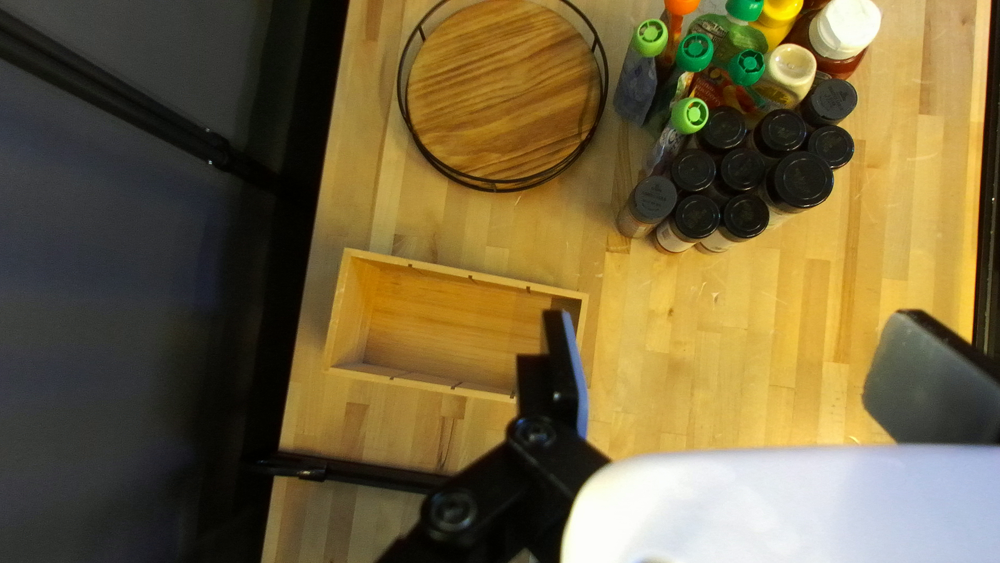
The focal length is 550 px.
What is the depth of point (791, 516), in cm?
7.1
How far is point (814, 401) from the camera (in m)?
0.610
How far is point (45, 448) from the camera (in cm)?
50.6
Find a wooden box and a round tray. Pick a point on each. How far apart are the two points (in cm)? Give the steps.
Wooden box: at (435, 323), depth ≈ 63.9 cm
Round tray: at (501, 77), depth ≈ 64.2 cm
Offset in the image plane ≈ 29.9 cm
Depth offset = 64.2 − 63.9 = 0.3 cm
Total distance = √(offset in the image plane² + depth offset²) = √(29.9² + 0.3²) = 29.9 cm
